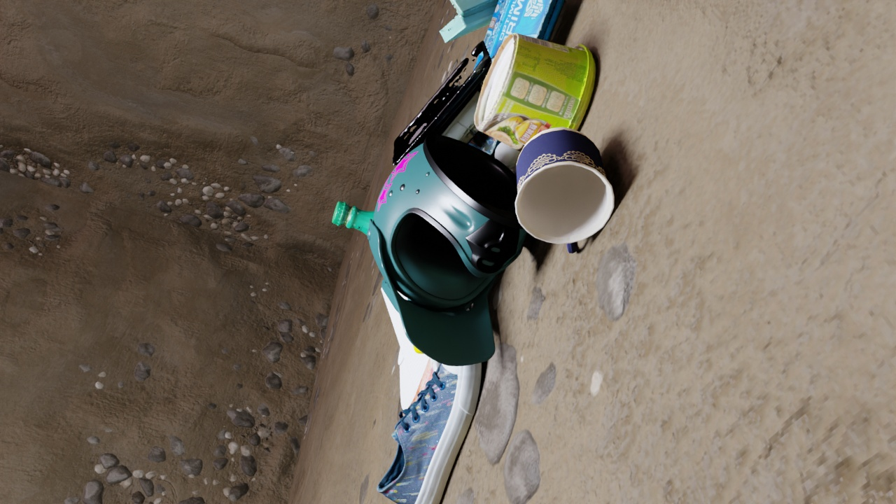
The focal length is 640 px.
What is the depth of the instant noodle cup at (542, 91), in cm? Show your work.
Edge pixels: (479, 91), (593, 90)
Real size: about 13.3 cm
Apparent size = sqrt((593 - 479)^2 + (91 - 90)^2) = 114 px
Distance = focal length * real size / apparent size = 640 * 13.3 / 114 = 74.7 cm
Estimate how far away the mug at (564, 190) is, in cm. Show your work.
Edge pixels: (569, 128), (569, 252)
Real size: about 11.7 cm
Apparent size = 252 - 128 = 124 px
Distance = focal length * real size / apparent size = 640 * 11.7 / 124 = 60.4 cm
